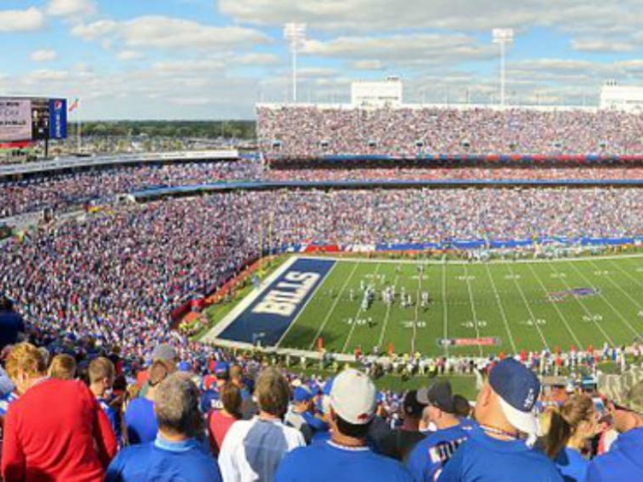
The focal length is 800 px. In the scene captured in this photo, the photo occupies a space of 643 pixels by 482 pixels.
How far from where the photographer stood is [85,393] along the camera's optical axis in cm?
465

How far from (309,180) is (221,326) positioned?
29.3m

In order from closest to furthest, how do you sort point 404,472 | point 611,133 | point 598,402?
point 404,472, point 598,402, point 611,133

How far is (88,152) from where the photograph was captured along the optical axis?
219 feet

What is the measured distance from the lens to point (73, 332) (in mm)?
25047

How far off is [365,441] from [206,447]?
1.95 m

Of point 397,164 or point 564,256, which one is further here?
point 397,164

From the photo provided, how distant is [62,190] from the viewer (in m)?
45.1

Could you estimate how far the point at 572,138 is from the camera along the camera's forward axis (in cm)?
6637

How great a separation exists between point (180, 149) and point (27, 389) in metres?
71.6

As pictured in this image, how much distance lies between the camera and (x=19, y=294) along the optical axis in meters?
27.2

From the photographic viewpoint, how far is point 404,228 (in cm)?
5448

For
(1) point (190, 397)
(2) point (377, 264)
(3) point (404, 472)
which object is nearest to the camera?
(3) point (404, 472)

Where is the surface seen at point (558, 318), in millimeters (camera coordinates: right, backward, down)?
(10172, -33945, 3317)

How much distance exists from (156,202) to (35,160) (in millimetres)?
7634

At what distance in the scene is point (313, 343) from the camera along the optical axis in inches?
1213

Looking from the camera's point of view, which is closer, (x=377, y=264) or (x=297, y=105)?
(x=377, y=264)

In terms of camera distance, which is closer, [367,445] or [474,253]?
[367,445]

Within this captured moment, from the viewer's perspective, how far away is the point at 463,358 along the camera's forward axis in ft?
92.0

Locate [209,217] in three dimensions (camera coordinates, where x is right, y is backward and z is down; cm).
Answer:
(-713, -5110, -150)

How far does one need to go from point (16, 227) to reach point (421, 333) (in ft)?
63.1

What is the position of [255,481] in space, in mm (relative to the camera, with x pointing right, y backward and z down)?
(-385, -4646, 1401)

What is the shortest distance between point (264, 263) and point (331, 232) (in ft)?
25.6
